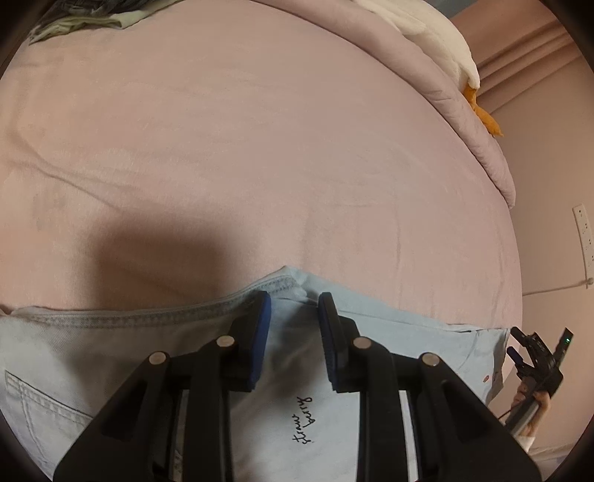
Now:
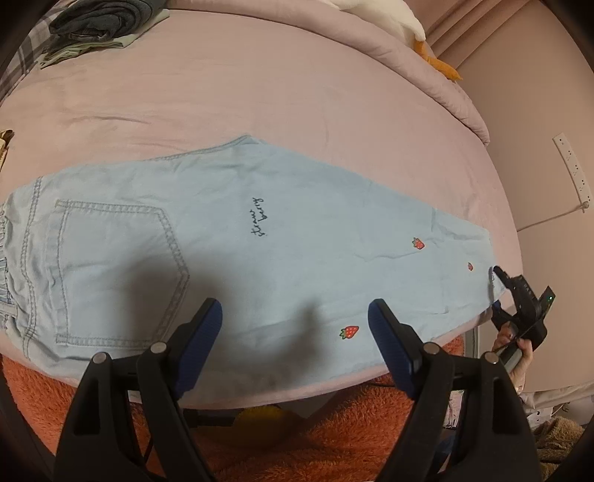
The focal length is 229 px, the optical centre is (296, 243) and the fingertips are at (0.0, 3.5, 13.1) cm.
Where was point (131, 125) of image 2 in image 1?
[87, 204]
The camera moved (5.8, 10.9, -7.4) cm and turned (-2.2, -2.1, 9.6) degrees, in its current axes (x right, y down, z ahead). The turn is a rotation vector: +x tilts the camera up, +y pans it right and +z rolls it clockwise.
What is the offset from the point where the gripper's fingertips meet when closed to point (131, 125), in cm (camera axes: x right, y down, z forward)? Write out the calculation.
In image 1: (87, 204)
Lens distortion: too large to triangulate
Depth ~ 15.5 cm
Right of the camera ~ -16.0 cm
Down from the camera ~ -11.4 cm
From the fingertips = (right, down, depth) - fingertips = (-16.0, -11.4, 15.5) - (0.0, 3.5, 13.1) = (-16.0, -14.9, 2.4) cm
If I closed now, would that point be between the fingertips? no
